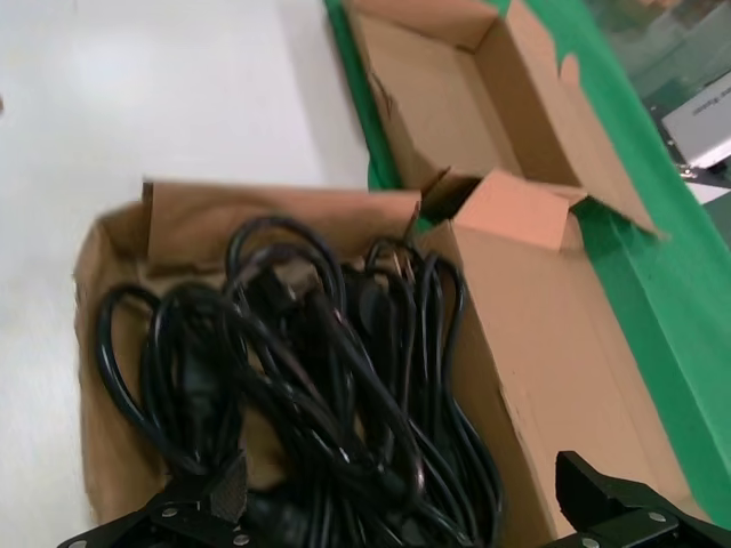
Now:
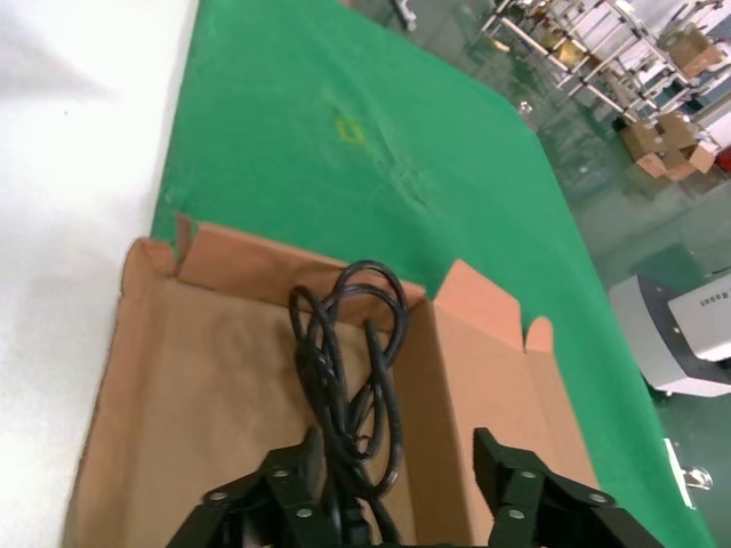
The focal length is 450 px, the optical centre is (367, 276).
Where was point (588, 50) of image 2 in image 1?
out of view
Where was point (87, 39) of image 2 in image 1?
out of view
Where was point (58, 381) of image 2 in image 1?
[314, 55]
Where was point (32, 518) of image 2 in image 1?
[334, 112]
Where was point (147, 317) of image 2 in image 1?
[350, 18]
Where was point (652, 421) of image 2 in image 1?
[654, 132]
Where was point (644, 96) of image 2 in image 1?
out of view
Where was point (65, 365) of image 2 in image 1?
[313, 48]
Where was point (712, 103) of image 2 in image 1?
out of view
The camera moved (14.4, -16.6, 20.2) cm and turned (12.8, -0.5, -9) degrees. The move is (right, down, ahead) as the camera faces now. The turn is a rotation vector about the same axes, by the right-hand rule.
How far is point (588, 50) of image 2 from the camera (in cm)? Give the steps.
Same point in image 1: out of view, so can't triangulate
Estimated depth ≈ 378.5 cm
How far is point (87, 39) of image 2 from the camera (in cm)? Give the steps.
Same point in image 1: out of view, so can't triangulate
Estimated depth ≈ 36.6 cm
